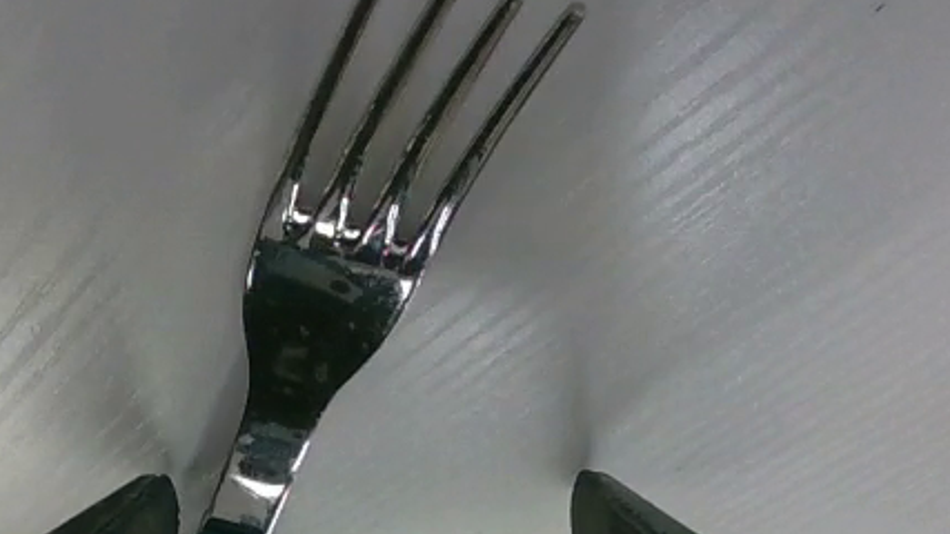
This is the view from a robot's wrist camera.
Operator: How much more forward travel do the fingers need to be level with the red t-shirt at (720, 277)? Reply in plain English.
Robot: No red t-shirt in view, so I can't say.
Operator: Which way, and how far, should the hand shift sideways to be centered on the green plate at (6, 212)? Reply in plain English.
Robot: I don't see any green plate in this image.
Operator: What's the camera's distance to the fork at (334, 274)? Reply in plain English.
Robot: Seen from the camera, the fork at (334, 274) lies at a depth of 12.1 cm.
